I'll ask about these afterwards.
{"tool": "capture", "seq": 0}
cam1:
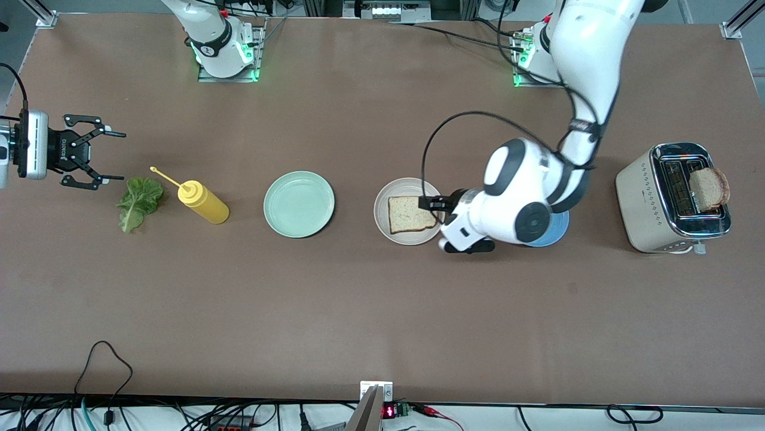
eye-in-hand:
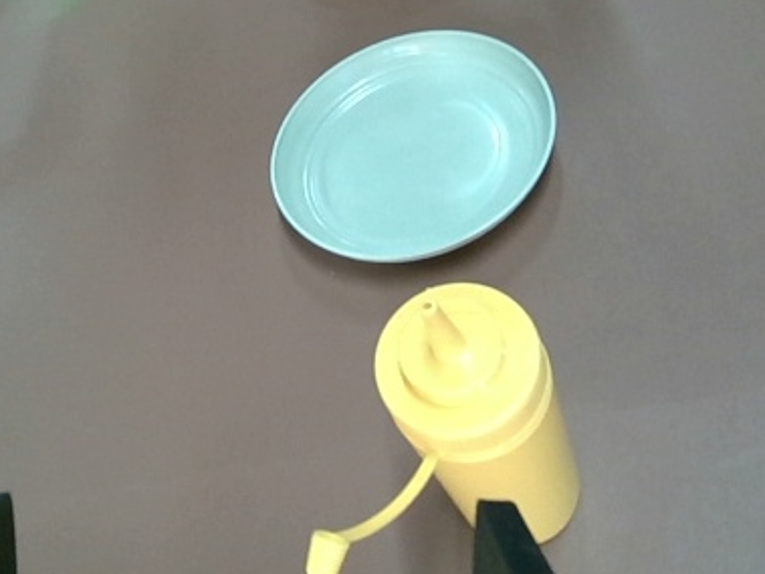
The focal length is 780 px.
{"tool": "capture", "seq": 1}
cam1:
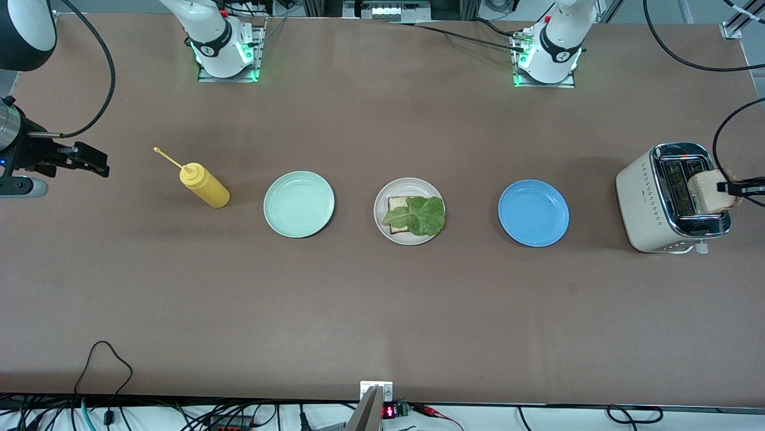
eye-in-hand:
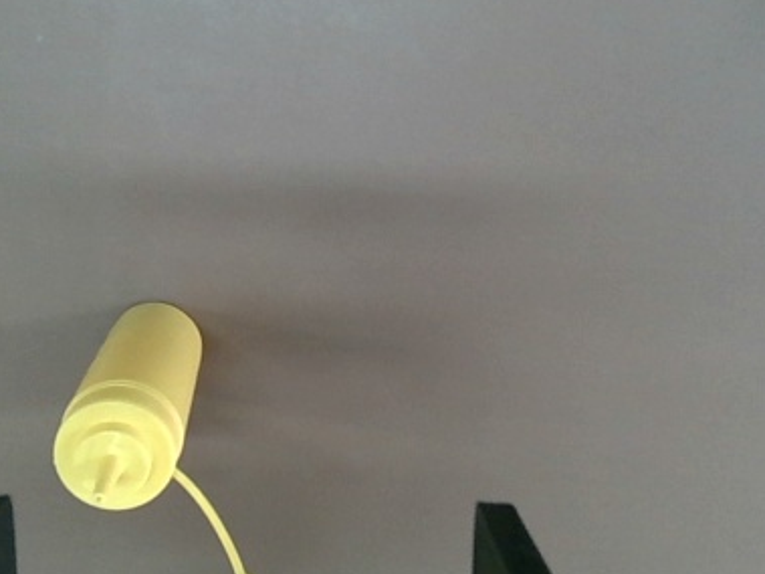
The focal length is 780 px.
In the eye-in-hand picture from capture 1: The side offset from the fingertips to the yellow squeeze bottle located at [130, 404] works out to 7.4cm to the left.
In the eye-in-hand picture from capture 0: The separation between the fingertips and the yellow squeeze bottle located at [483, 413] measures 12.9cm.
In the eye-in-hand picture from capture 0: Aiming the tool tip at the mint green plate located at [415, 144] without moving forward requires 9.3cm to the right and 7.7cm up.
